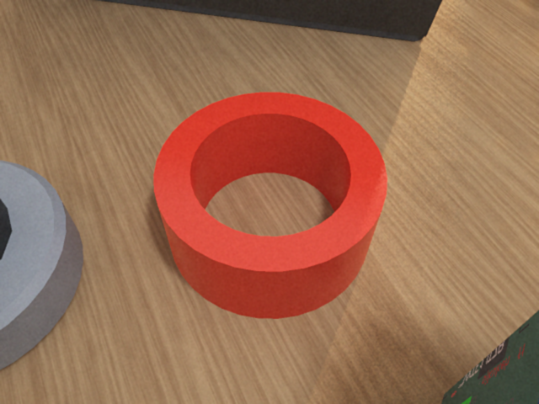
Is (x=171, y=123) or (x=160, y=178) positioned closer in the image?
(x=160, y=178)

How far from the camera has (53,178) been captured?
0.924 ft

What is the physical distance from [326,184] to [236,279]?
91 mm

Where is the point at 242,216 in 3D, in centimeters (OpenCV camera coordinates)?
(-1.5, 0.8, 26.7)

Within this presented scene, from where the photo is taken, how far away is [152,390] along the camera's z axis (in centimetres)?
21.0

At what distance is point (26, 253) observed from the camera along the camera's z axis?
211mm

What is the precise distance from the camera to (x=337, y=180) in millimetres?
252

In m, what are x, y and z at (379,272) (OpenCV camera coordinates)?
(0.057, 0.037, 0.247)

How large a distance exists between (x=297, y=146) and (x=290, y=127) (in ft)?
0.046

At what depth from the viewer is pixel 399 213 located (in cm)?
26.9

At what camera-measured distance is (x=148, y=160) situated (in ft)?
0.954

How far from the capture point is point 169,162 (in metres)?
0.227

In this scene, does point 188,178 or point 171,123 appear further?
point 171,123

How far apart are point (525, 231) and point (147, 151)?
225 mm

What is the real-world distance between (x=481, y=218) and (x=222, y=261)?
15.7cm

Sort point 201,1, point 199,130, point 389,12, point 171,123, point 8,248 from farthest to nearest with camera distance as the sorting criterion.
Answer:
point 201,1 → point 389,12 → point 171,123 → point 199,130 → point 8,248

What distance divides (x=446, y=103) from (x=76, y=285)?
259mm

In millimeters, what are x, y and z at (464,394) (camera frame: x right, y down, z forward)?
(73, 72, 178)

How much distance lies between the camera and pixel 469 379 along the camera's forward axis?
0.179 m

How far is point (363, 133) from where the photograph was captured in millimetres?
239

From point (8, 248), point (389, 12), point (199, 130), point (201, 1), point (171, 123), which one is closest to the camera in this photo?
point (8, 248)

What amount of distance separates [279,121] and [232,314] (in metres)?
0.102
